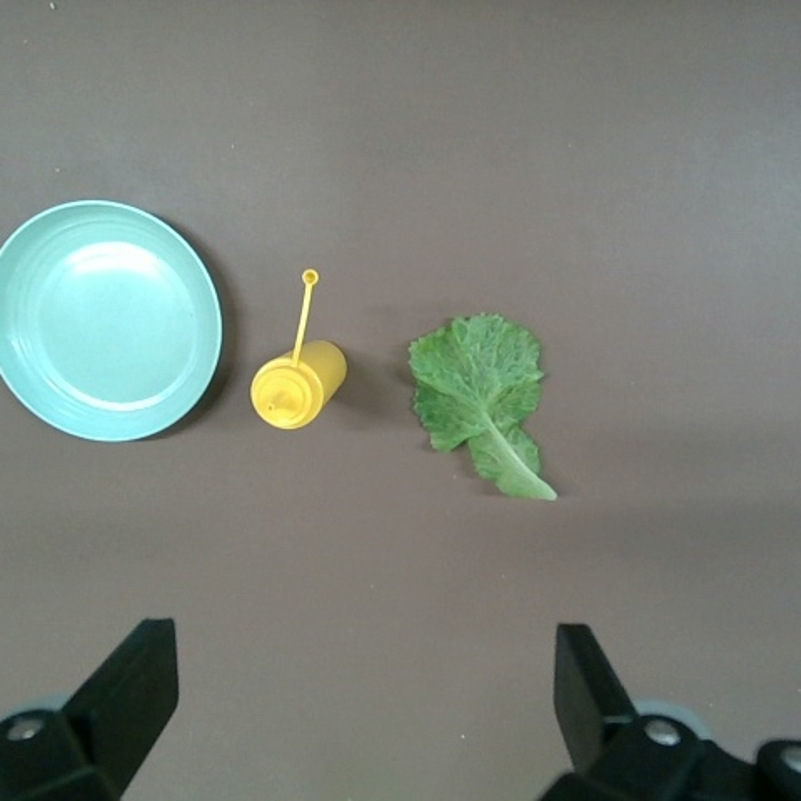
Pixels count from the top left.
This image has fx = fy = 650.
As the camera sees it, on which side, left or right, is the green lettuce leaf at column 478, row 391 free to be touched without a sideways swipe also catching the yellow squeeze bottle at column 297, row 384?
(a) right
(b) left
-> (a) right
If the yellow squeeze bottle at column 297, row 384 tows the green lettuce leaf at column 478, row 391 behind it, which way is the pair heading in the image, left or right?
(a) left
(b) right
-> (a) left
